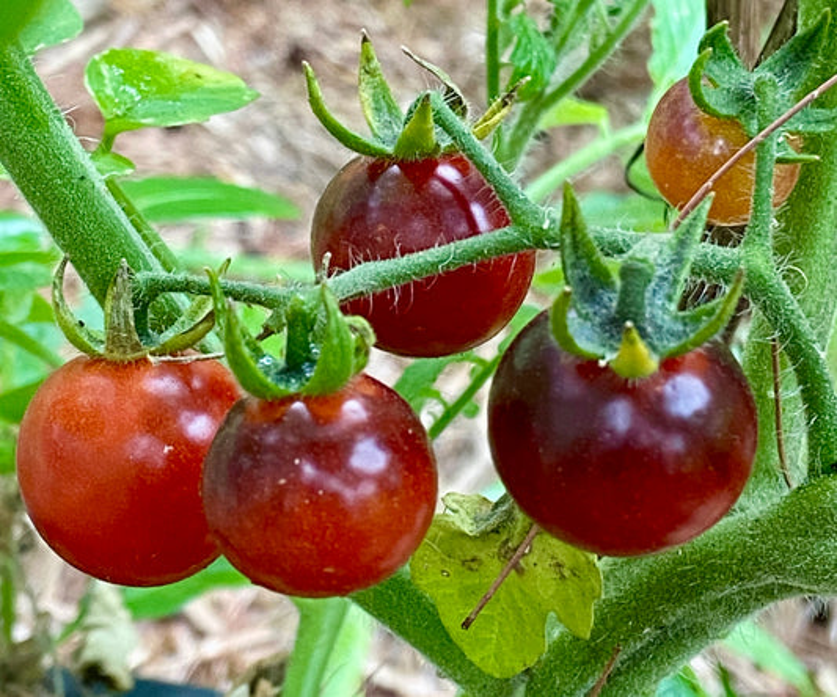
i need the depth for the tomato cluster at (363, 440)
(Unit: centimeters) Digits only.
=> 17.2
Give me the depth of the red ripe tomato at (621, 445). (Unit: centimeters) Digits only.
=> 16.6
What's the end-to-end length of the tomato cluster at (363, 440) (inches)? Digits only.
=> 2.6
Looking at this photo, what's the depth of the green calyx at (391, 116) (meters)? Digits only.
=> 0.211
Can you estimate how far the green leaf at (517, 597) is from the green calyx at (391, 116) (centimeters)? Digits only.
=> 5.7
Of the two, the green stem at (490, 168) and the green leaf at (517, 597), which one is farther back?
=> green leaf
